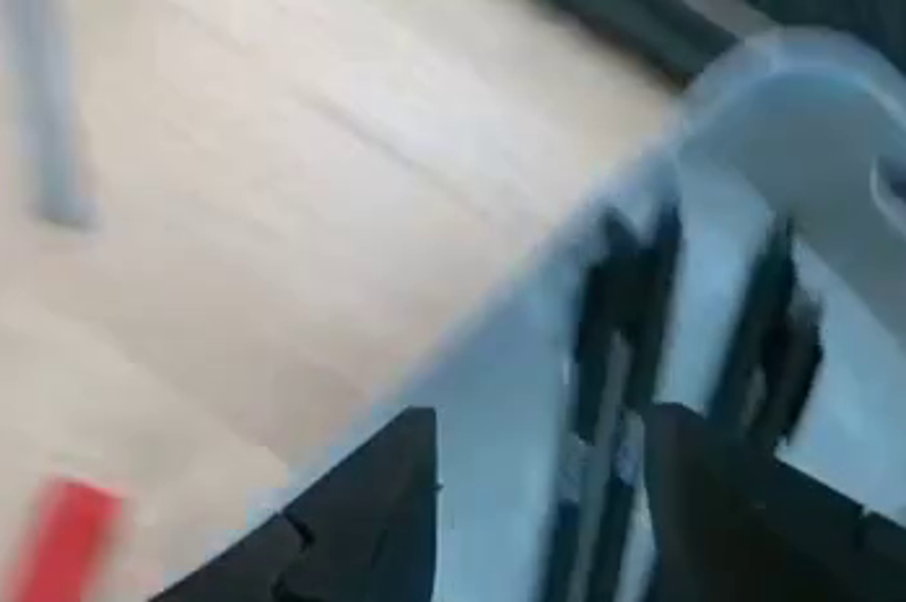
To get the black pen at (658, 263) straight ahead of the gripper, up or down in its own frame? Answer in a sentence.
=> It's down in the gripper's frame.
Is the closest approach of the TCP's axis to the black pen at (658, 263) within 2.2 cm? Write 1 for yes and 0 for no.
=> 0
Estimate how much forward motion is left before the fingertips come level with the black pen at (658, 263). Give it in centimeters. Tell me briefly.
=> 14.0 cm.
